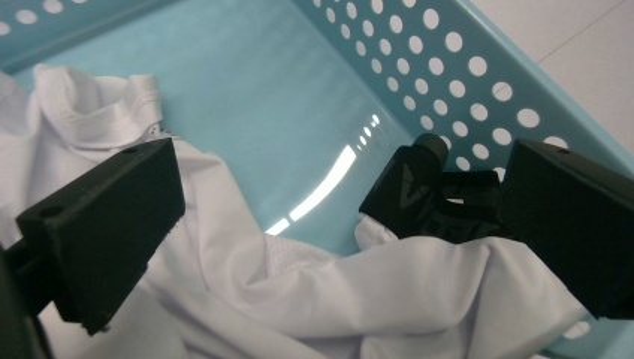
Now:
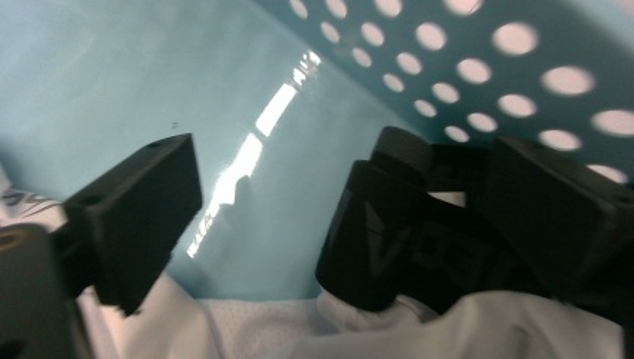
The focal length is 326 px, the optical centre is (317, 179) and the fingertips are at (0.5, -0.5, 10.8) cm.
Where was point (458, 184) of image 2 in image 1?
[460, 195]
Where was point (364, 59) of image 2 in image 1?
[411, 103]
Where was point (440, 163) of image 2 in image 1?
[449, 184]
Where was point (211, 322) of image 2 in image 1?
[266, 247]
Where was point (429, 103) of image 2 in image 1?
[448, 139]
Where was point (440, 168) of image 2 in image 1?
[448, 187]
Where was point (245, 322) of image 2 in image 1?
[290, 253]
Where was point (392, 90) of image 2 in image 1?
[424, 129]
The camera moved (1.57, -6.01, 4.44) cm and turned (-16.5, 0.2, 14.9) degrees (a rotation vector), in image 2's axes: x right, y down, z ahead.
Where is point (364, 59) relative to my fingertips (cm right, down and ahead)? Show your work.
Same point in image 1: (411, 103)
Lens distortion: small
Without the rotation = (411, 103) rotated by (16.5, -0.2, -14.9) degrees = (383, -31)
Disparity in y = -31 − 59 = -90 px
Pixels from centre = -31 − 179 = -210 px
Depth = (focal length × move down − pixels from centre × move ahead) ÷ disparity = (326 × (-6.01) − (-210) × 4.44) ÷ (-90) = (-1959.26 − (-932.4)) ÷ (-90) = -1026.86 ÷ (-90) = 11.4 cm
Right of the camera = (x − centre x) × depth ÷ focal length = (364 − 317) × 11.4 ÷ 326 = 1.6 cm
Down from the camera = (y − centre y) × depth ÷ focal length = (59 − 179) × 11.4 ÷ 326 = -4.2 cm
From the fingertips = (right, down, depth) − fingertips = (1.6, -4.2, 11.4) − (0.5, -0.5, 10.8) = (1.1, -3.7, 0.6) cm
Between the fingers? no
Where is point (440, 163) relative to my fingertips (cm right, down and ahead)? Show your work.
Same point in image 1: (449, 184)
Lens distortion: small
Without the rotation = (449, 184) rotated by (16.5, -0.2, -14.9) degrees = (439, 52)
Disparity in y = 52 − 163 = -111 px
Pixels from centre = 52 − 179 = -127 px
Depth = (focal length × move down − pixels from centre × move ahead) ÷ disparity = (326 × (-6.01) − (-127) × 4.44) ÷ (-111) = (-1959.26 − (-563.88)) ÷ (-111) = -1395.38 ÷ (-111) = 12.6 cm
Right of the camera = (x − centre x) × depth ÷ focal length = (440 − 317) × 12.6 ÷ 326 = 4.8 cm
Down from the camera = (y − centre y) × depth ÷ focal length = (163 − 179) × 12.6 ÷ 326 = -0.6 cm
From the fingertips = (right, down, depth) − fingertips = (4.8, -0.6, 12.6) − (0.5, -0.5, 10.8) = (4.3, -0.1, 1.8) cm
Between the fingers? no
